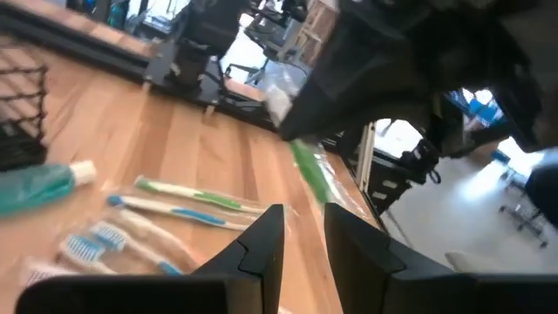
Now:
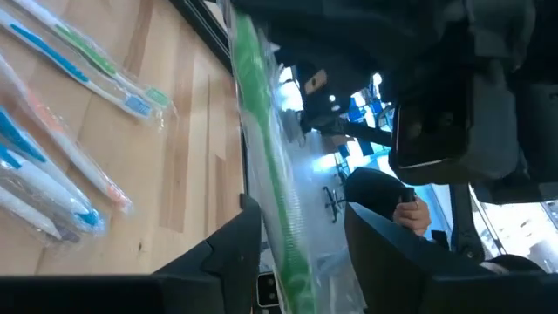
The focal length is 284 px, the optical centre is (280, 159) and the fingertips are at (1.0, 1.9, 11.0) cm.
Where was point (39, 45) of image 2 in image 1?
[189, 214]
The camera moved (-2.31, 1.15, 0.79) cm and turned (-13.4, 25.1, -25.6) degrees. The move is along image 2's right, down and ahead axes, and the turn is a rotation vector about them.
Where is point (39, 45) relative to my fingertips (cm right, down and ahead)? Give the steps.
In image 1: (189, 214)
Lens distortion: small, but there's too little parallax to triangulate reliably
Estimated depth ≈ 22.1 cm
Right of the camera ≈ -19.1 cm
Down from the camera ≈ -9.0 cm
Offset = (right, down, depth) - fingertips = (-19.1, -9.0, 22.1) - (1.0, 1.9, 11.0) = (-20.1, -10.9, 11.1) cm
If I closed now, would that point be between the fingertips? no
